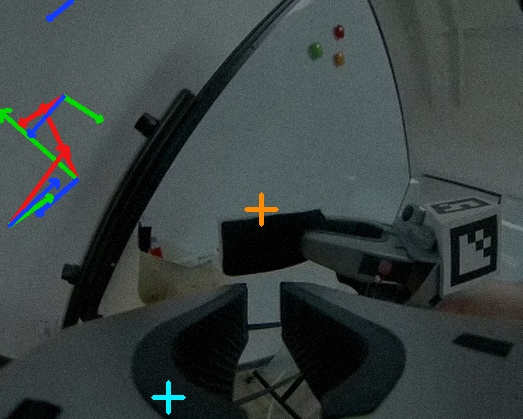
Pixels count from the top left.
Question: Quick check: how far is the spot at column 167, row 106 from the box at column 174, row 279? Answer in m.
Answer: The real-world distance between the spot at column 167, row 106 and the box at column 174, row 279 is approximately 0.194 metres.

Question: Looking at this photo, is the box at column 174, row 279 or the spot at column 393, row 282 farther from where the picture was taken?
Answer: Looking at the box at column 174, row 279 and the spot at column 393, row 282, the one further back is the box at column 174, row 279.

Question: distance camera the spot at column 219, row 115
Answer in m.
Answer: The depth at the spot at column 219, row 115 is 0.231 metres.

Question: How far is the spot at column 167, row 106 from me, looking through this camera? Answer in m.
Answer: The estimated depth of the spot at column 167, row 106 from the camera is 0.189 metres.

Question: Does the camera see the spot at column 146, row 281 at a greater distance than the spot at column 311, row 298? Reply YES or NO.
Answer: YES.

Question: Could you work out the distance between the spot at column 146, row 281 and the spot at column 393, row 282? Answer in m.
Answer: A straight line from the spot at column 146, row 281 to the spot at column 393, row 282 would be 0.222 metres long.

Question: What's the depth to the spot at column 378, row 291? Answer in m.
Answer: In this image, the depth of the spot at column 378, row 291 is roughly 0.167 metres.

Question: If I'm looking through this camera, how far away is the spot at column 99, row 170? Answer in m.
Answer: The spot at column 99, row 170 appears at a camera distance of 0.178 metres.

